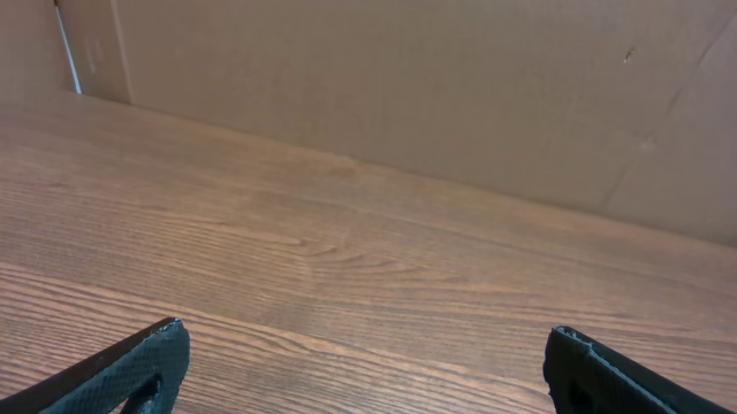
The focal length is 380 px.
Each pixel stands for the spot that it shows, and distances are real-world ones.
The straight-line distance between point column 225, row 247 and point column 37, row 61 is 48.6 centimetres.
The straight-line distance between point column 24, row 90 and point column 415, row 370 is 68.2 centimetres.
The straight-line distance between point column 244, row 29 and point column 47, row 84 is 34.3 centimetres.
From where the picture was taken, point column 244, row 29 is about 52.8 centimetres away.
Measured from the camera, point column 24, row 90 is 55.4 centimetres away.
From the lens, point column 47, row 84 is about 58.7 centimetres away.
